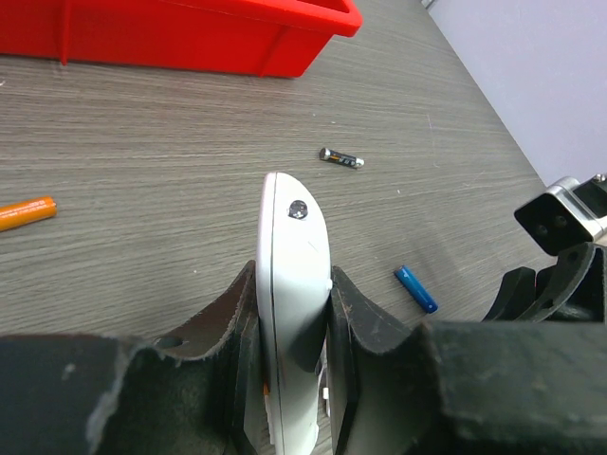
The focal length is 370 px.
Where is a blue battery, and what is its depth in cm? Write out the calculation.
Position in the image: (403, 274)
Opposite edges: (399, 269), (434, 311)
Size in the image = √((434 − 399)² + (311 − 269)²) = 55 px
Actual size ≈ 4.3 cm
Depth = focal length × actual size / size in the image = 370 × 4.3 / 55 = 28.9 cm
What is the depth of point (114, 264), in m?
0.19
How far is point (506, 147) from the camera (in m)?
0.57
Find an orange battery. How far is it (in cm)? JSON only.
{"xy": [15, 215], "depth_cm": 16.7}
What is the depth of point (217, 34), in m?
0.25
